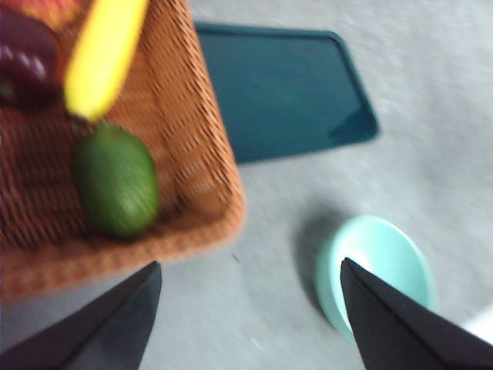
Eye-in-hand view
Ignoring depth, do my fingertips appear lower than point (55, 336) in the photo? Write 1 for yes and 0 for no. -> 0.
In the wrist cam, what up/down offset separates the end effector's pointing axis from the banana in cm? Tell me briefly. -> Looks like 7.0cm up.
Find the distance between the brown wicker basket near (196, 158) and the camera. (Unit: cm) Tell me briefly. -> Somewhere near 29.2cm.
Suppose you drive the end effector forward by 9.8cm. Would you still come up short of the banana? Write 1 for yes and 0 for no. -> 1
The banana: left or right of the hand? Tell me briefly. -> I'm going with left.
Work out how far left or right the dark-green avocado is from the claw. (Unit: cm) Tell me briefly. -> Probably 9.1cm to the left.
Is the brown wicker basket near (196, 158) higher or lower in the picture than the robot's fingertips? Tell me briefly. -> In the picture, the brown wicker basket near (196, 158) appears higher than the robot's fingertips.
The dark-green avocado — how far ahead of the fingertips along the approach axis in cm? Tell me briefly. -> The dark-green avocado: 11.6cm.
